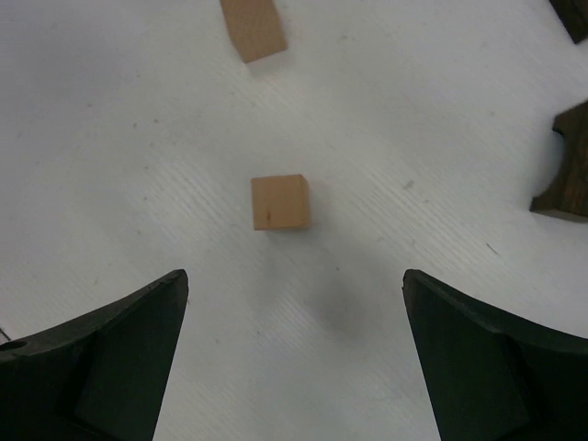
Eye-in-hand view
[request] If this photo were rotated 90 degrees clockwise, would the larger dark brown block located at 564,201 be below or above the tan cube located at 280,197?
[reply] below
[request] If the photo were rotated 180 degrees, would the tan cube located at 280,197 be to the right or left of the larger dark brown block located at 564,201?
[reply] right
